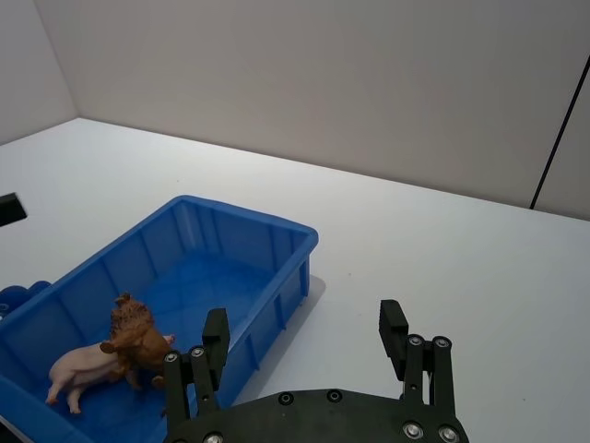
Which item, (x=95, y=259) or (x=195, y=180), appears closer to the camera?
(x=95, y=259)

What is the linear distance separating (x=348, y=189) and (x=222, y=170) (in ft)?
0.697

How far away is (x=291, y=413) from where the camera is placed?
107 mm

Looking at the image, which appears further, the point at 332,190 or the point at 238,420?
the point at 332,190

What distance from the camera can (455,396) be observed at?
11.12 inches

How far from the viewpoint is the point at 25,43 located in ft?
2.322

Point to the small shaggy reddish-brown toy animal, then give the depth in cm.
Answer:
(134,335), 27.8 cm

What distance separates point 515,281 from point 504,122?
0.195m

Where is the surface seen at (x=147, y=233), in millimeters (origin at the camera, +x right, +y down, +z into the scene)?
(-150, 12, 374)

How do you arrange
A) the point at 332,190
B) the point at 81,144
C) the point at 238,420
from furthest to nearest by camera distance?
the point at 81,144 → the point at 332,190 → the point at 238,420

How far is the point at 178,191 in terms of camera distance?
55.5cm

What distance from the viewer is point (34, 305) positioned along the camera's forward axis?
0.944 ft

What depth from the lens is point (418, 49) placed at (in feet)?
1.442

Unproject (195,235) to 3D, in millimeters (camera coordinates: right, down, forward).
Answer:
(-114, 16, 425)

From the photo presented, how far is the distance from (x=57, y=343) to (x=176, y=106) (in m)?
0.491

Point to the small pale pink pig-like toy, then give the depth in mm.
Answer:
(78,370), 280 mm

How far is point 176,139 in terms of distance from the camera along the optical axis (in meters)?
0.713

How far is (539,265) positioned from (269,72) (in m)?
0.439

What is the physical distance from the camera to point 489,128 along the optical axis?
1.474 feet
